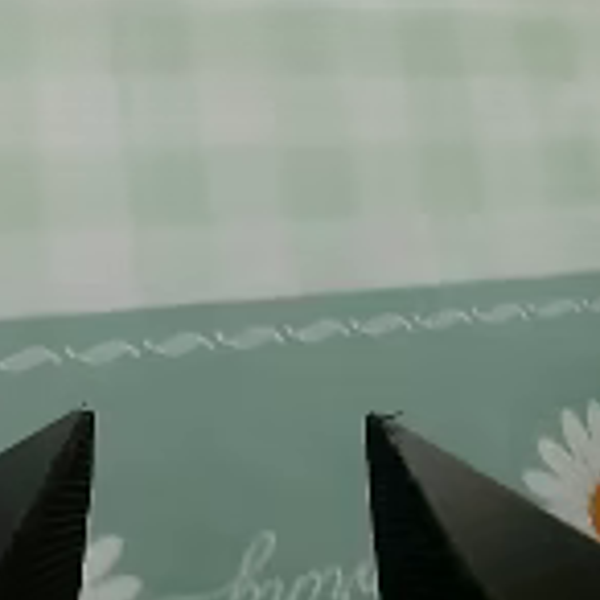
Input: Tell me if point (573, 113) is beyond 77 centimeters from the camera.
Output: No
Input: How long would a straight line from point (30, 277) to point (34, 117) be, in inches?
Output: Roughly 2.9 inches in a straight line.
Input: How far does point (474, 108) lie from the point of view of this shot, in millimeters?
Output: Depth: 530 millimeters.
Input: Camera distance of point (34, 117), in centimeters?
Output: Close to 43.3 centimeters.
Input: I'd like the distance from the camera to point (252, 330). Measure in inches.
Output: It's 17.7 inches away.
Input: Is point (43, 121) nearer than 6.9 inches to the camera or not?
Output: No
